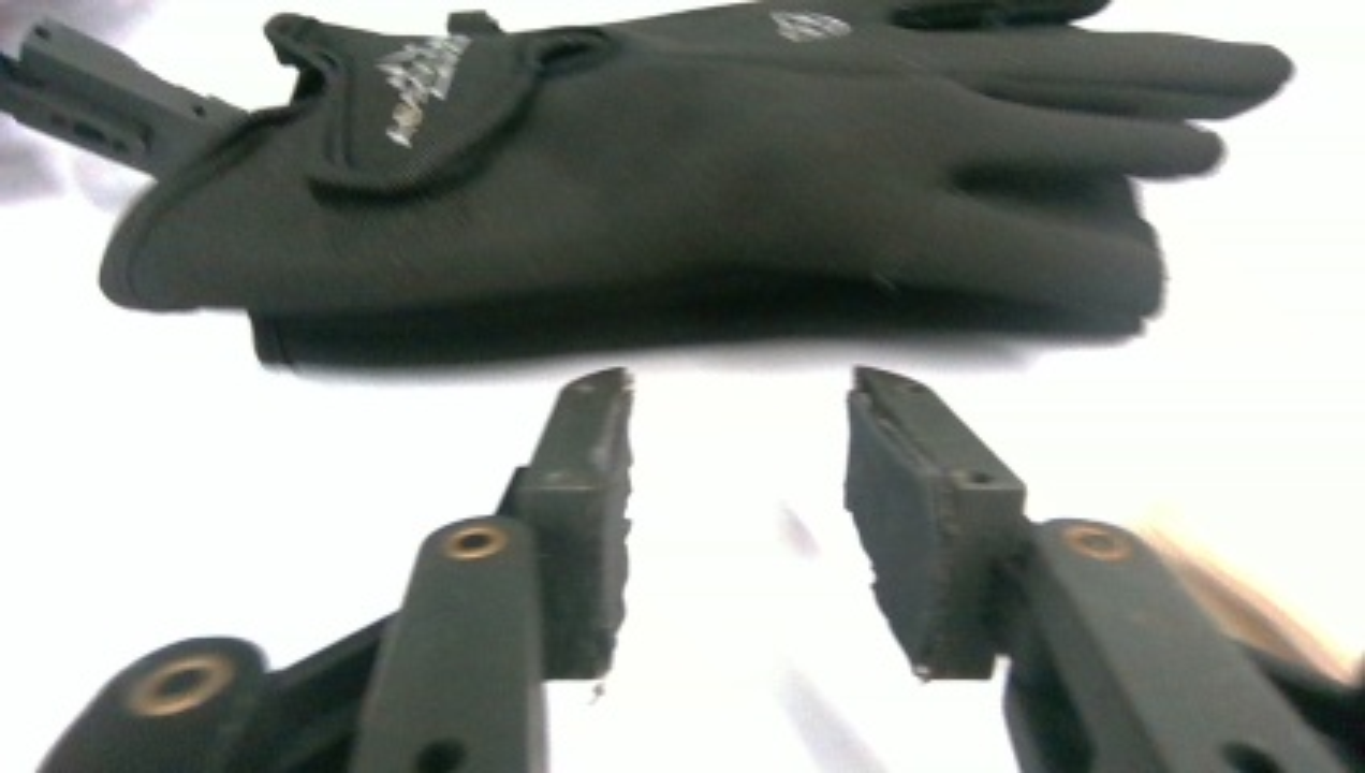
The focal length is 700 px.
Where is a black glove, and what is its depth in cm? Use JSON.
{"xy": [880, 143], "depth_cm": 14.1}
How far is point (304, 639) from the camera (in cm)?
10.5
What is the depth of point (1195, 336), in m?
0.150
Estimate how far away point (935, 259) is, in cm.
14.4
